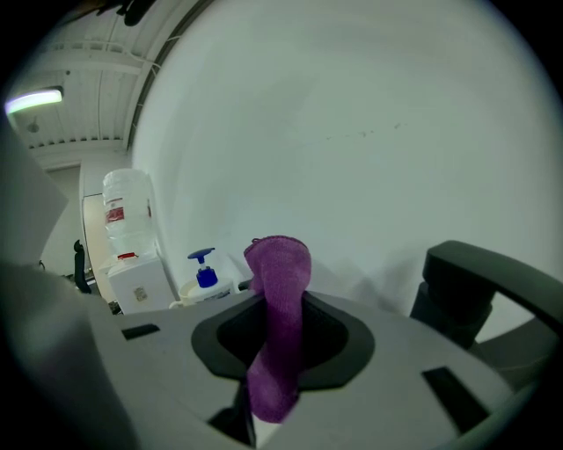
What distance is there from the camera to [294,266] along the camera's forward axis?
0.10 m

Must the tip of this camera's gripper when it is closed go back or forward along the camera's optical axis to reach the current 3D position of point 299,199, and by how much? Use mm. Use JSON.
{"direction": "forward", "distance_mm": 29}

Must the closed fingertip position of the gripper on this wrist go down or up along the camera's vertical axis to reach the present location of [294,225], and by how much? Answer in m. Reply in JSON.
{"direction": "up", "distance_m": 0.053}

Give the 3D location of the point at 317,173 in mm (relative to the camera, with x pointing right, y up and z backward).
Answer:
(33, 50, -122)

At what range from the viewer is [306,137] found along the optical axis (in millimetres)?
119

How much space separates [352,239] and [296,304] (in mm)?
77

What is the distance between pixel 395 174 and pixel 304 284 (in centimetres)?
11.8

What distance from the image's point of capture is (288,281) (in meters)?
0.09

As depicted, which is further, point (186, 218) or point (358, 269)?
point (186, 218)

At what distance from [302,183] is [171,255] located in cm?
58.3

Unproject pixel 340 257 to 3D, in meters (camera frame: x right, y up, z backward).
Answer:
(0.058, -0.032, -0.125)

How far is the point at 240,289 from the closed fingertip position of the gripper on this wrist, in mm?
65

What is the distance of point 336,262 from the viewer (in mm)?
128

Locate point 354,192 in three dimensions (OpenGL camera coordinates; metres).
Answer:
(0.064, 0.029, -0.108)

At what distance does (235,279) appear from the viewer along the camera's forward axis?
22.5 centimetres

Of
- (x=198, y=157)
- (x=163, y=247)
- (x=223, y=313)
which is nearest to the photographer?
(x=223, y=313)

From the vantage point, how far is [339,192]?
115 millimetres

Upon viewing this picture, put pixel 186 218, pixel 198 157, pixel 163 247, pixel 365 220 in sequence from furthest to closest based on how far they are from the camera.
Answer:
pixel 163 247
pixel 186 218
pixel 198 157
pixel 365 220

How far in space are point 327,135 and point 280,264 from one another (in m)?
0.12

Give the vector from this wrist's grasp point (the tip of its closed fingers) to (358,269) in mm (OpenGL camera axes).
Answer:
(82, 9, -11)

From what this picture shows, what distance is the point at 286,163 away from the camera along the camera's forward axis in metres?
0.14

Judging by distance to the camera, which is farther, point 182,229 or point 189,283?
point 182,229

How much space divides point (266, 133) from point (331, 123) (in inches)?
3.00

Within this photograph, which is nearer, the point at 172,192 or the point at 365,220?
the point at 365,220

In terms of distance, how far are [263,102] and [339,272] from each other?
0.22 metres

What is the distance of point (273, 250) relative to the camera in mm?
101

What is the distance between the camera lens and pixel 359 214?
4.32 inches
